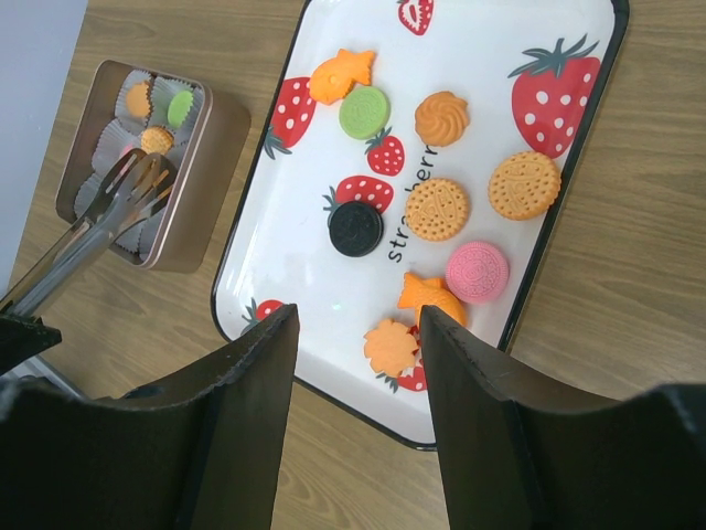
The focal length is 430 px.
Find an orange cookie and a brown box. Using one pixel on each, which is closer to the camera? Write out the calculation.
Orange cookie: pixel (525, 184), depth ≈ 28.4 cm
Brown box: pixel (204, 176), depth ≈ 40.4 cm
Compare the depths: 28.4 < 40.4
Answer: orange cookie
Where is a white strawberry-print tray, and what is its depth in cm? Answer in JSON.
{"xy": [527, 63], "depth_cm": 30.6}
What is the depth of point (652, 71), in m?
0.274
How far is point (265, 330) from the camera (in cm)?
11.6
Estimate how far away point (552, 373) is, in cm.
28.8
